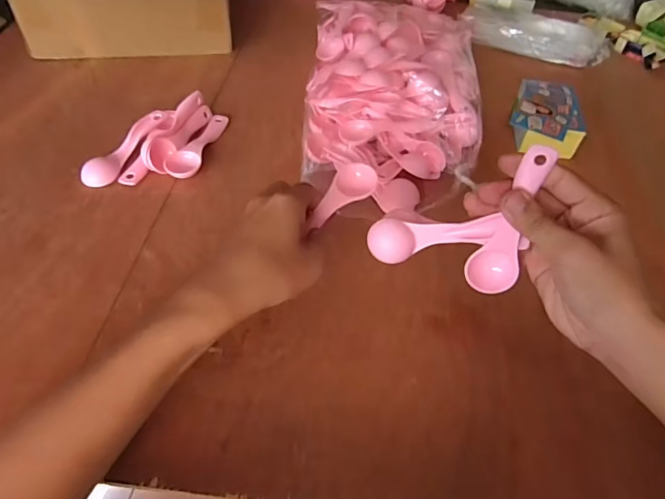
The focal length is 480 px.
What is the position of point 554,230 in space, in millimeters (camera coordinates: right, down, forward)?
(140, -13, 297)

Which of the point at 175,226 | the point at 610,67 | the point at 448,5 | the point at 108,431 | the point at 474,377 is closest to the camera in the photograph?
the point at 108,431

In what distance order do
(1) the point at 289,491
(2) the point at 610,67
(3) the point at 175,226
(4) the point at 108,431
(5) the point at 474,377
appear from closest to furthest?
(4) the point at 108,431 → (1) the point at 289,491 → (5) the point at 474,377 → (3) the point at 175,226 → (2) the point at 610,67

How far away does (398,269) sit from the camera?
16.91 inches

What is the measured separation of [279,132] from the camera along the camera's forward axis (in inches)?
21.50

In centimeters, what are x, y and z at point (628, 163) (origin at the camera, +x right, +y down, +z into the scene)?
(34.9, -10.2, 54.8)

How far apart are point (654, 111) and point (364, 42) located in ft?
1.31

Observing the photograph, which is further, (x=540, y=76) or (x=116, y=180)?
(x=540, y=76)

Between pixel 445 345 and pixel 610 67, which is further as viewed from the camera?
pixel 610 67

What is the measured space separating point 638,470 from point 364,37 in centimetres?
49.5

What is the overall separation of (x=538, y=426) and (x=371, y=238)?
7.01 inches

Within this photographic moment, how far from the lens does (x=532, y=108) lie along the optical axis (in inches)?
20.92

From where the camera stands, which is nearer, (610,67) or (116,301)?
(116,301)

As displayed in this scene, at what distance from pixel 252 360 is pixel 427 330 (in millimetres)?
141

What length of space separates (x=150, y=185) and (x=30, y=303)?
0.15 meters

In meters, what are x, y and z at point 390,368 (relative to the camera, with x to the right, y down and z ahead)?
(0.045, 0.090, 0.372)

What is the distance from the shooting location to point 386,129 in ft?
1.69

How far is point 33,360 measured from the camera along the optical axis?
0.37 metres

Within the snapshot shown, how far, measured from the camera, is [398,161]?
1.598ft

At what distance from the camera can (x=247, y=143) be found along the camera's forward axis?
1.738ft

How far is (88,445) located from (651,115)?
0.71 metres

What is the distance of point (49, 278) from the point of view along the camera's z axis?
40.9cm

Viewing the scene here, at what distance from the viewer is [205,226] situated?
0.46m
